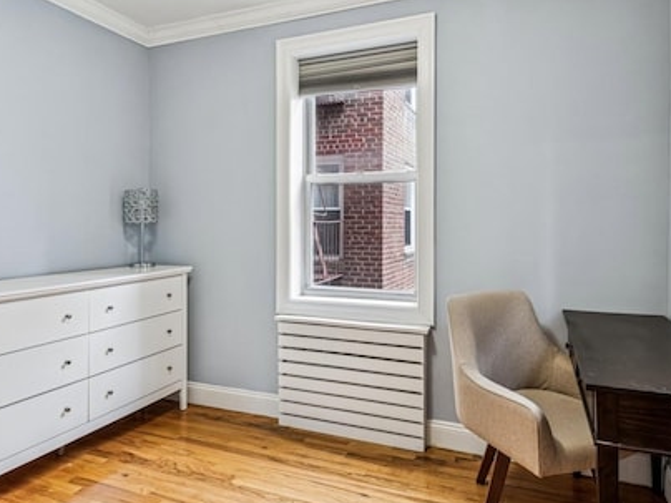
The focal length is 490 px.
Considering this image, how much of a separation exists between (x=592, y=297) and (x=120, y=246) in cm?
280

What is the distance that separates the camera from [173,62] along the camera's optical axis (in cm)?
328

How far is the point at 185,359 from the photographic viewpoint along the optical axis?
10.5 ft

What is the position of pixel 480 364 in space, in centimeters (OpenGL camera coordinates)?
(62, -48, -214)

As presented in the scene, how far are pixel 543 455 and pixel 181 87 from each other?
2978mm

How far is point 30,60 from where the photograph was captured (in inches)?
101

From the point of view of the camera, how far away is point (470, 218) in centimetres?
260

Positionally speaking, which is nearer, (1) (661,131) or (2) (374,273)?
(1) (661,131)

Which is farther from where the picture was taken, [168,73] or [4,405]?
[168,73]

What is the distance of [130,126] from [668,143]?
3.09 m

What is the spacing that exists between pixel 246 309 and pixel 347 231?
82cm

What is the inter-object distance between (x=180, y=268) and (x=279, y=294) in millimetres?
681

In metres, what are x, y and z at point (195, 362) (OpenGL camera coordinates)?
(-0.96, -0.75, -3.32)

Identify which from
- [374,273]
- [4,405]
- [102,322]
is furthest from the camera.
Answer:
[374,273]

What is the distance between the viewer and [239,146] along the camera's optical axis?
311 centimetres

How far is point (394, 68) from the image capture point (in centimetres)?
277

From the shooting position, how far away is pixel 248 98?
3.07 meters

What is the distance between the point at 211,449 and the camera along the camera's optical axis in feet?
8.70

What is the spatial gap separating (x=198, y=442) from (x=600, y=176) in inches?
98.4

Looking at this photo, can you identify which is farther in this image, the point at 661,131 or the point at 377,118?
the point at 377,118

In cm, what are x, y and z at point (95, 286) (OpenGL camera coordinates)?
(-125, -18, -249)

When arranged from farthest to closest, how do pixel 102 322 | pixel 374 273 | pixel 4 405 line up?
1. pixel 374 273
2. pixel 102 322
3. pixel 4 405

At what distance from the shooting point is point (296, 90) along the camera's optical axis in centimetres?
302
